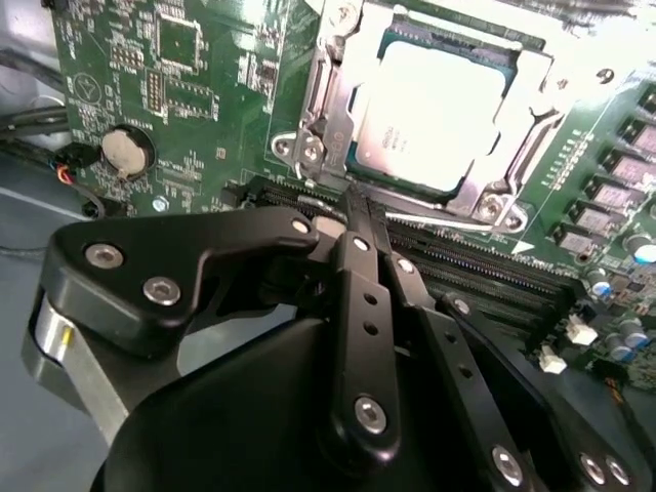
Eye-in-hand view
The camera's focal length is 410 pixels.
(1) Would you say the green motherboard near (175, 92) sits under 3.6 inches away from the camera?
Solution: No
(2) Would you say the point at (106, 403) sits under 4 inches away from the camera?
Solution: Yes
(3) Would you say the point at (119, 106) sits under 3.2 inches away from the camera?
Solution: No
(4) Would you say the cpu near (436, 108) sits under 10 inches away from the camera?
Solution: Yes
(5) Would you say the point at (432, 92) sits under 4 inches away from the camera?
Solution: No
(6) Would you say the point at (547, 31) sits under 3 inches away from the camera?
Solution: No
